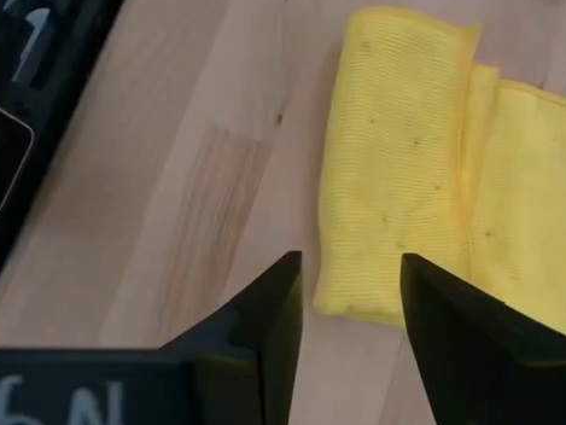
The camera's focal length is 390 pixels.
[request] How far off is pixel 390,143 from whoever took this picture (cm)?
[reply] Somewhere near 19.4 centimetres.
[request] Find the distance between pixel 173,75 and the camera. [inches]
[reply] Roughly 8.0 inches from the viewpoint.
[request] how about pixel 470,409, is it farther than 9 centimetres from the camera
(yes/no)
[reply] no
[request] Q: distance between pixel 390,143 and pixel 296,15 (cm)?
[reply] About 9.0 centimetres, straight-line.
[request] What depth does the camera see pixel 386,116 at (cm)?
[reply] Around 19.3 centimetres.
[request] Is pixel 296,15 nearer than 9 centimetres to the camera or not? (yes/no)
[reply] no
